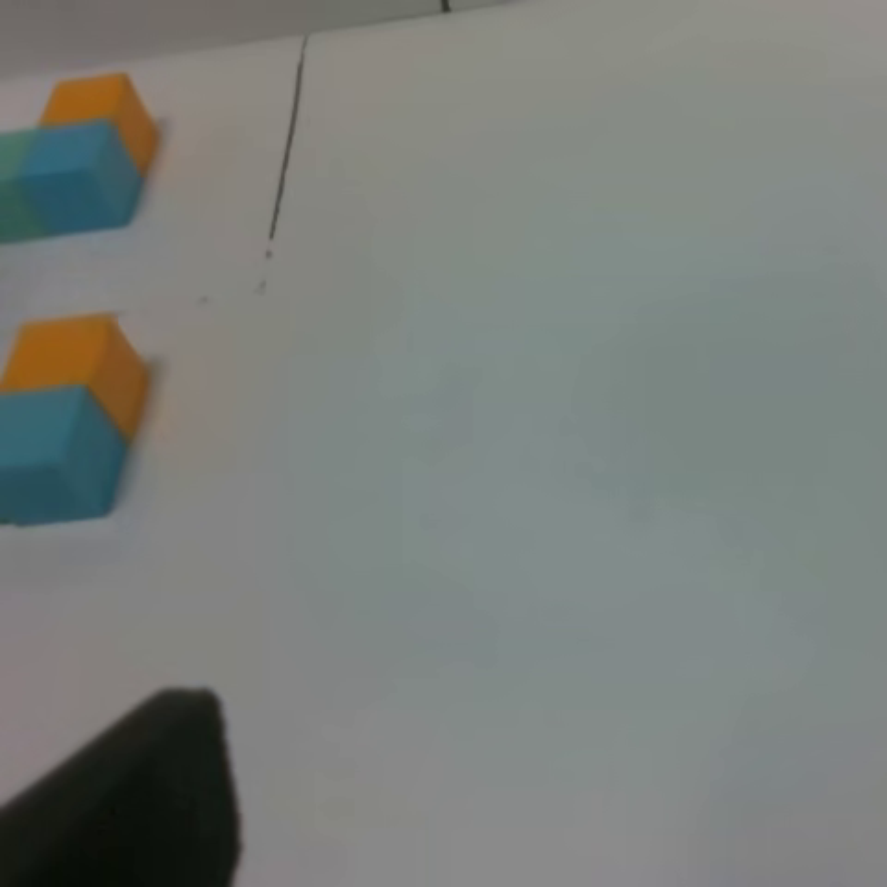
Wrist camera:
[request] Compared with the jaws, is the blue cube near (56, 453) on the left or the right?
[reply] left
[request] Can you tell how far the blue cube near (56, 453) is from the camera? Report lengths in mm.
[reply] 402 mm
